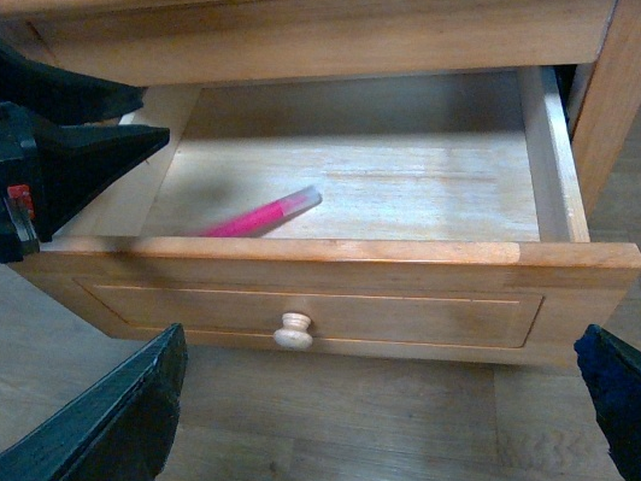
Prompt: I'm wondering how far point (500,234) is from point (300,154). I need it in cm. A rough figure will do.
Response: around 19 cm

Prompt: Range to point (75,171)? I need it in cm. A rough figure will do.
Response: around 23 cm

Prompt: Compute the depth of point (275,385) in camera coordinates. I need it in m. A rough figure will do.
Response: around 0.62 m

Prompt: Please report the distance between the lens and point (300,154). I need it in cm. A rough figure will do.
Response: around 43 cm

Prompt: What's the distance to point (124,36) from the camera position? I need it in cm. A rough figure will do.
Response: around 32 cm

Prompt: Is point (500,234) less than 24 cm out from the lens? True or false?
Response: false

